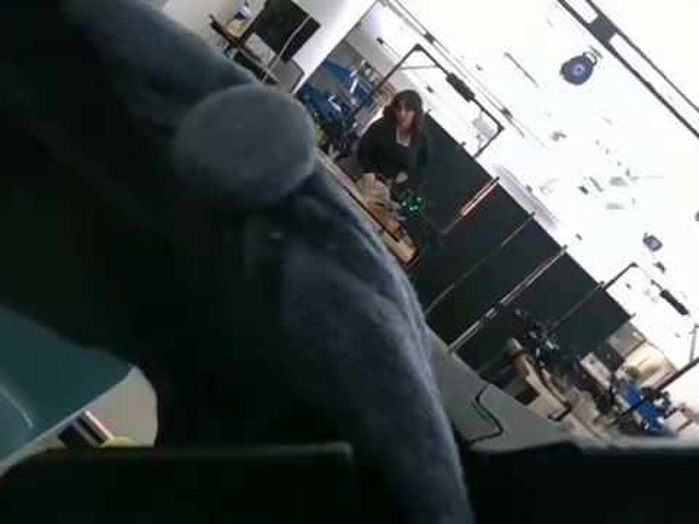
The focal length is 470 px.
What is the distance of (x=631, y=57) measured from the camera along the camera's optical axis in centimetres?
237.8

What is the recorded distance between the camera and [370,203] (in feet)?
10.062

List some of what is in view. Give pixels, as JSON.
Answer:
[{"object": "top button", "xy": [242, 139]}]

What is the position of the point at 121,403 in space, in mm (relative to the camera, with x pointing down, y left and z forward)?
(151, 243, 498)

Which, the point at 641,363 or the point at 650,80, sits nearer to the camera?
the point at 650,80

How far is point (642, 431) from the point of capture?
3595 millimetres

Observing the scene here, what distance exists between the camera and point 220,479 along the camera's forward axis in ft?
0.114

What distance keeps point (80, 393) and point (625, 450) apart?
0.441 m

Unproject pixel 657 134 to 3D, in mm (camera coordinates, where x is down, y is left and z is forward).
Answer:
(-1015, -2449, 3732)

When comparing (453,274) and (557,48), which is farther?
(453,274)

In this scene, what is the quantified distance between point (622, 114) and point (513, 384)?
2.368 metres

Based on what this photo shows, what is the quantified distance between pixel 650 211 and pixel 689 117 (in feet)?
5.472

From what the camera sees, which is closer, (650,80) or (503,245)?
(650,80)

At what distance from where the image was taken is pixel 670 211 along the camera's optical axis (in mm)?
3779

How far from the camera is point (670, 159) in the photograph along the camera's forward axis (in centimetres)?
374.0

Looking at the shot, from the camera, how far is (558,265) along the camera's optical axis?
4.157 metres

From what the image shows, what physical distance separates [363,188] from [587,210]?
2082 mm

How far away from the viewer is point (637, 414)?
369.9cm
